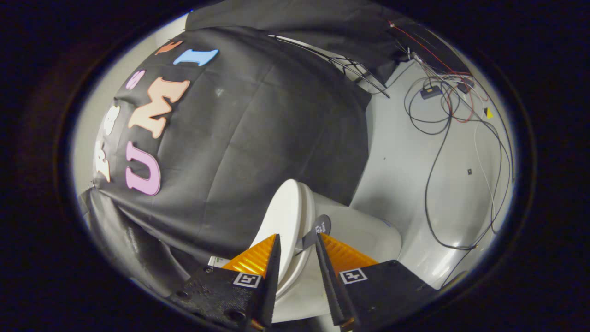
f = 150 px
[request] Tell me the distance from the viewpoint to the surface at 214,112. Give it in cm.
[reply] 49.5
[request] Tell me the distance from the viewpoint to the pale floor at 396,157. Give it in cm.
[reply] 47.2
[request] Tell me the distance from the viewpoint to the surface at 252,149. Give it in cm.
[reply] 54.2
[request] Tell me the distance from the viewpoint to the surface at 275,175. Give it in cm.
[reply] 57.3
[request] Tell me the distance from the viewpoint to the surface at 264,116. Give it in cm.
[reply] 52.7
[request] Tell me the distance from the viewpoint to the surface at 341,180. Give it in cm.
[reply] 62.3
